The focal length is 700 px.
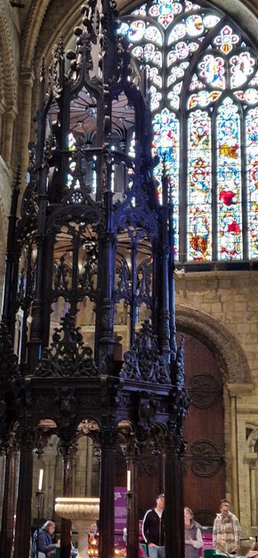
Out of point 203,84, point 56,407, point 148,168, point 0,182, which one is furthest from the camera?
point 203,84

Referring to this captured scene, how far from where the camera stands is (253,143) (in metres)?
19.9

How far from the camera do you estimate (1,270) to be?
650 inches

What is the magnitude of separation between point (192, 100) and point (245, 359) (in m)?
8.00

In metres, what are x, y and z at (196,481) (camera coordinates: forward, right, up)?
(17.52, 1.68, -5.07)

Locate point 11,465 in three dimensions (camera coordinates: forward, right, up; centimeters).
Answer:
(776, -132, -209)

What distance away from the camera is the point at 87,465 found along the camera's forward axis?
17403 mm

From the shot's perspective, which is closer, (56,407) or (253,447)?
(56,407)

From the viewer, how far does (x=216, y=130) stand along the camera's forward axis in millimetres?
20276

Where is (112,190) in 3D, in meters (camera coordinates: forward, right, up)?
(7.60, -0.18, 0.95)

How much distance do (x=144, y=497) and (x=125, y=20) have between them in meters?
14.2

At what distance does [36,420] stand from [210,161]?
14329 mm

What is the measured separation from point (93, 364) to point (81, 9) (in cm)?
468

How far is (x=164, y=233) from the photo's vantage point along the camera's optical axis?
7924 millimetres

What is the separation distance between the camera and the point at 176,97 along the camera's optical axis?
68.4 ft

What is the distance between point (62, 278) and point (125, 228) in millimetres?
872

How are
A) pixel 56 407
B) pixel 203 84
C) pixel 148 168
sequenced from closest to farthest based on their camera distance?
pixel 56 407
pixel 148 168
pixel 203 84

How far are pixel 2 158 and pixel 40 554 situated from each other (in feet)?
32.6

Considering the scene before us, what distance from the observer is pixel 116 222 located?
7.29 metres

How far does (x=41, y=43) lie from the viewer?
65.7ft

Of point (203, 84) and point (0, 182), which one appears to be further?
point (203, 84)

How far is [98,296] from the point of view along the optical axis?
6.91 m

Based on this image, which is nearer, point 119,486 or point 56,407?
point 56,407
